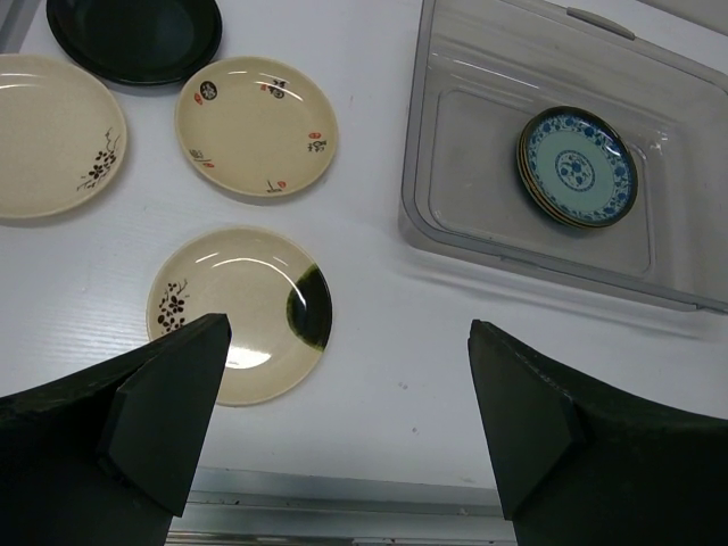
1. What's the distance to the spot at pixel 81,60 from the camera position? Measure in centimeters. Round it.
I'd say 40 cm.
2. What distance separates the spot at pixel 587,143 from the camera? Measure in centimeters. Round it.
53 cm, roughly.
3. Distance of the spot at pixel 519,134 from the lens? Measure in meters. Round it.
It's roughly 0.53 m from the lens.
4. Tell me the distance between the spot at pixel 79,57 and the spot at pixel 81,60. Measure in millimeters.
It comes to 4 mm.
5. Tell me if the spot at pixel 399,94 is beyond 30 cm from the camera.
Yes.
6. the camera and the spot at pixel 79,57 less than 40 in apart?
Yes.
